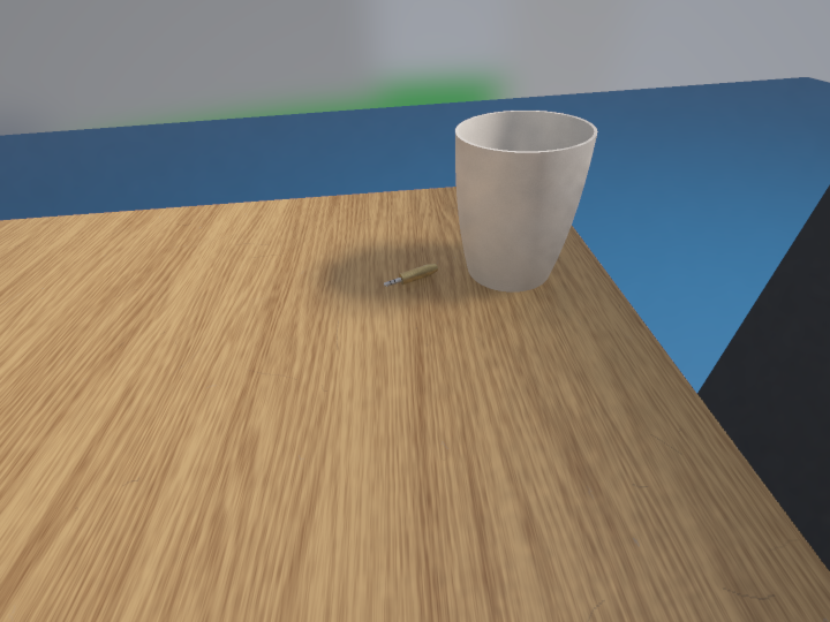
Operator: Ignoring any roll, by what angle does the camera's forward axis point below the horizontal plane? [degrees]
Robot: 40°
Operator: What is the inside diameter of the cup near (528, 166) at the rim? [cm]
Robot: 8 centimetres
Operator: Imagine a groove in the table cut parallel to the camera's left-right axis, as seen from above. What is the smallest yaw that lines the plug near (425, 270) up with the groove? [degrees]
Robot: 27°
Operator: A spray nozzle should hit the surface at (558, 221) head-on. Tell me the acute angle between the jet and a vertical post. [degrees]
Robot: 84°
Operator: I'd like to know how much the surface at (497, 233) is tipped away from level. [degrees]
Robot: 84°
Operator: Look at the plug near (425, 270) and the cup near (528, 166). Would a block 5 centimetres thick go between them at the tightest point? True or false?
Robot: false
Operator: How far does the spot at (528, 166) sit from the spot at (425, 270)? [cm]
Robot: 11 centimetres
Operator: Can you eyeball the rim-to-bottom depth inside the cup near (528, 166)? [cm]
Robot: 10 centimetres
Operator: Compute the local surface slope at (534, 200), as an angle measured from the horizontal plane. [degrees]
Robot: 87°
